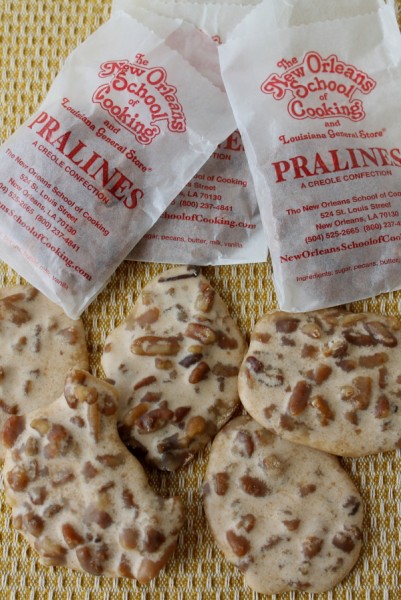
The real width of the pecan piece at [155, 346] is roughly 0.9cm.
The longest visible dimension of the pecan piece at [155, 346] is 2.1cm.
